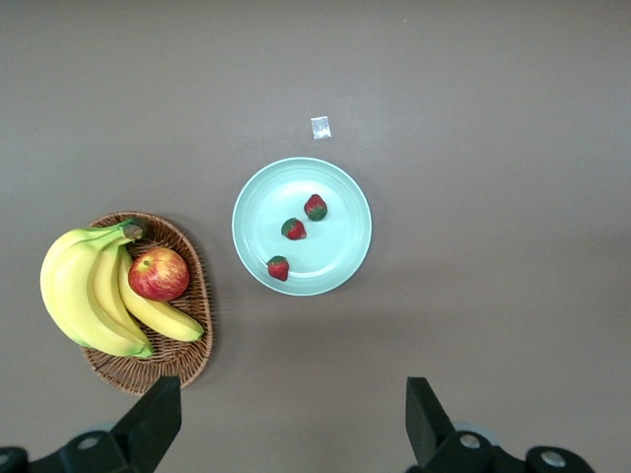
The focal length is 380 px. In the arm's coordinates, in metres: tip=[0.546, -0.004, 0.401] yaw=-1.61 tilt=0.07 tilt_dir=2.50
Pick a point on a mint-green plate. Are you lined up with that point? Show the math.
Mint-green plate: pixel (322, 260)
Spot straight below the gripper: (322, 243)
Offset right in the image ≈ 0.000 m
Offset up in the image ≈ -0.025 m
Image right, in the arm's axes = (cos(yaw), sin(yaw)) = (cos(-1.61), sin(-1.61)) = (-0.039, -0.999)
Image up, in the arm's axes = (-sin(yaw), cos(yaw)) = (0.999, -0.039)
Move = offset right × image right + offset up × image up = 0.000 × (-0.039, -0.999) + (-0.025) × (0.999, -0.039) = (-0.025, 0.001) m
New position = tip + move = (0.546, -0.004) + (-0.025, 0.001) = (0.521, -0.003) m
Length of the move = √((-0.025)² + 0.001²) = 0.025 m
Lined up (within 0.02 m)? 0.025 ≥ 0.02, so no
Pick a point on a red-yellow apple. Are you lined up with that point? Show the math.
Red-yellow apple: pixel (159, 273)
Spot straight below the gripper: (322, 243)
Offset right in the image ≈ -0.217 m
Offset up in the image ≈ -0.027 m
Image right, in the arm's axes = (cos(yaw), sin(yaw)) = (cos(-1.61), sin(-1.61)) = (-0.039, -0.999)
Image up, in the arm's axes = (-sin(yaw), cos(yaw)) = (0.999, -0.039)
Move = offset right × image right + offset up × image up = -0.217 × (-0.039, -0.999) + (-0.027) × (0.999, -0.039) = (-0.019, 0.218) m
New position = tip + move = (0.546, -0.004) + (-0.019, 0.218) = (0.527, 0.214) m
Length of the move = √((-0.019)² + 0.218²) = 0.219 m
Lined up (within 0.02 m)? 0.219 ≥ 0.02, so no
